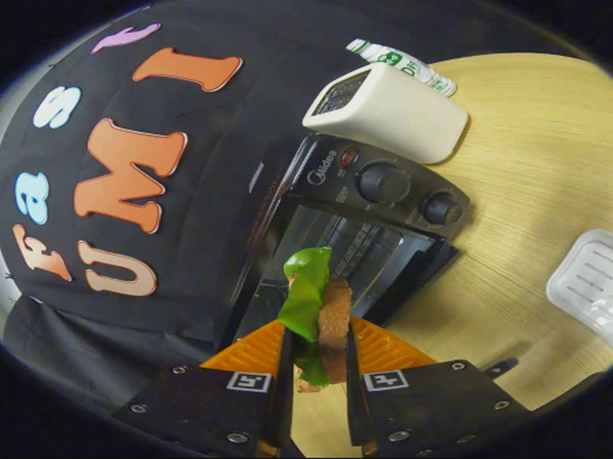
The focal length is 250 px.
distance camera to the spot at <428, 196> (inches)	8.1
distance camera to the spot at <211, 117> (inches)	22.3
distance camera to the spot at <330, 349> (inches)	4.6
